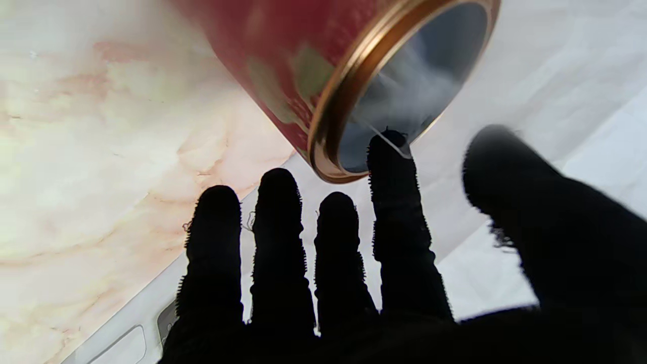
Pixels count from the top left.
* **which farther pixel <23, 177> vs pixel <240, 50>:** pixel <23, 177>
* **sensor-to-pixel <495, 34> distance:** 15.9 inches
* **farther-by pixel <57, 256> vs pixel <305, 46>:** 7.3 inches
* **distance between pixel <305, 46> and pixel <57, 256>:** 13.4 inches
